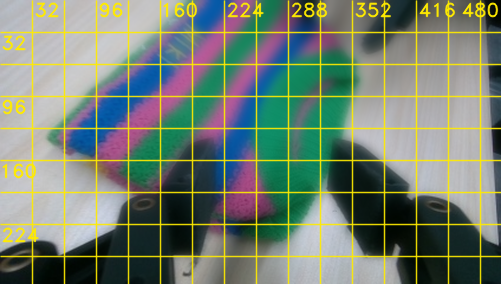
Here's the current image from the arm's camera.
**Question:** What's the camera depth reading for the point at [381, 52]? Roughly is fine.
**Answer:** Approximately 0.21 meters.

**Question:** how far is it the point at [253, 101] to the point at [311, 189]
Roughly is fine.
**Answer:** Approximately 0.06 meters.

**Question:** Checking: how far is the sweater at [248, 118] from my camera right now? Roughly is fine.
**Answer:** Approximately 0.15 meters.

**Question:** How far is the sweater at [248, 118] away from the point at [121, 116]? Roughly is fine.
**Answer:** Approximately 0.07 meters.

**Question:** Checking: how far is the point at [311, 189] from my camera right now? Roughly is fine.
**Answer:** Approximately 0.13 meters.

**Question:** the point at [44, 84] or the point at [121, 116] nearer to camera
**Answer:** The point at [121, 116].

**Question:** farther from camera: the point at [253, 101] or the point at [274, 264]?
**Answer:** The point at [253, 101].

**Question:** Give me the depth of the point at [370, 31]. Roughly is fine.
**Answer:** Approximately 0.14 meters.

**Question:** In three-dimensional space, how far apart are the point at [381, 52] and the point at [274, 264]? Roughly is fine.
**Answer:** Approximately 0.18 meters.

